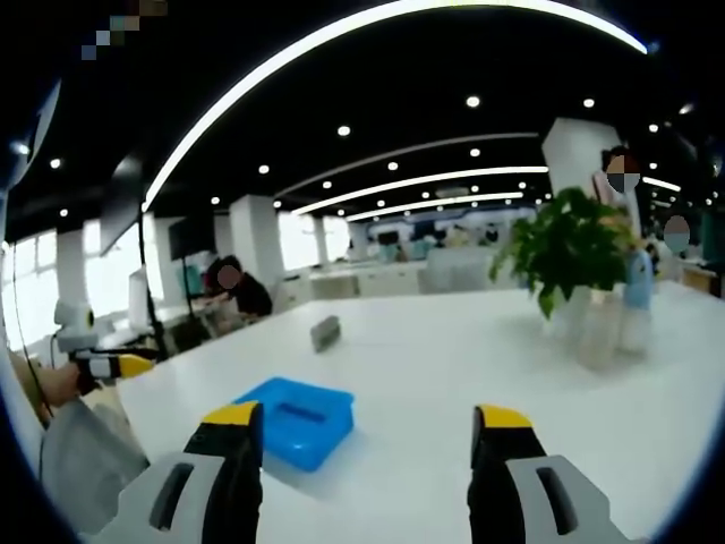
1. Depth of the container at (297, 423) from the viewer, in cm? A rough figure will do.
Maybe 32 cm.
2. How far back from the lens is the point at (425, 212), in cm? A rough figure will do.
About 485 cm from the camera.
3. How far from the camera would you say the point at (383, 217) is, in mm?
It's 5124 mm away.
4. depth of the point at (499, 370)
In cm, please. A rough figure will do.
I'd say 38 cm.
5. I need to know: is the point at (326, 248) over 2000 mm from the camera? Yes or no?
yes
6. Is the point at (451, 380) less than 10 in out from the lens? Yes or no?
no
